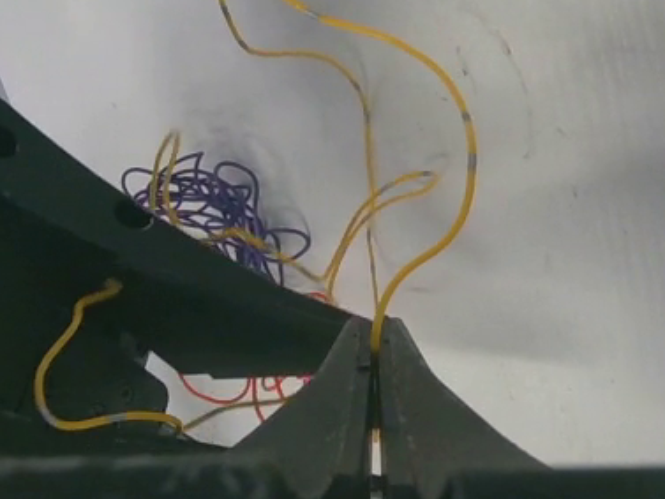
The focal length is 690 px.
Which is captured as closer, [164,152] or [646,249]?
[646,249]

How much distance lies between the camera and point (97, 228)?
160 mm

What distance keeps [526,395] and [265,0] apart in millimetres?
170

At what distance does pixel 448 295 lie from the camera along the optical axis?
0.234 meters

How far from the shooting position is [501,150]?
190mm

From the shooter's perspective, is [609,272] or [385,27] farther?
[385,27]

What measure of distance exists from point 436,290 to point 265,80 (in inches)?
4.39

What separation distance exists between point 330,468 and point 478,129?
5.59 inches

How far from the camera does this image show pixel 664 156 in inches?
5.92

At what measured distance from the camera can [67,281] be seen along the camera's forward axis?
170 mm

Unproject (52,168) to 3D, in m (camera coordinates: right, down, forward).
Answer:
(-0.063, -0.018, 0.159)

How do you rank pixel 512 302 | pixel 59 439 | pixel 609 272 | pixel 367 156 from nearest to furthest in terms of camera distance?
pixel 59 439, pixel 609 272, pixel 512 302, pixel 367 156

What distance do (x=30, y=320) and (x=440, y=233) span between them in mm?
124

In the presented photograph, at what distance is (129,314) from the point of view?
0.181 metres

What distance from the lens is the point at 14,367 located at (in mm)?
164

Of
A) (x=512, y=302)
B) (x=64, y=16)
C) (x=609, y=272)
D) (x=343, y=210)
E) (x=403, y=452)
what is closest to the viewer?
(x=403, y=452)

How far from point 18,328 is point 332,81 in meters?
0.132

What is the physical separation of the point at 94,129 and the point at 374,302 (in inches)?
11.96

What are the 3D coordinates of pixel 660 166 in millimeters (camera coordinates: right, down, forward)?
(75, -19, 152)

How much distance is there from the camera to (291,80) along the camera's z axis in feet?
0.865

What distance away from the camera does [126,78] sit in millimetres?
404

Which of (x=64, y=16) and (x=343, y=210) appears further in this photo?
(x=64, y=16)

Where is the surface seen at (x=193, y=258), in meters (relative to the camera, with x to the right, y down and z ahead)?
(-0.033, 0.002, 0.169)
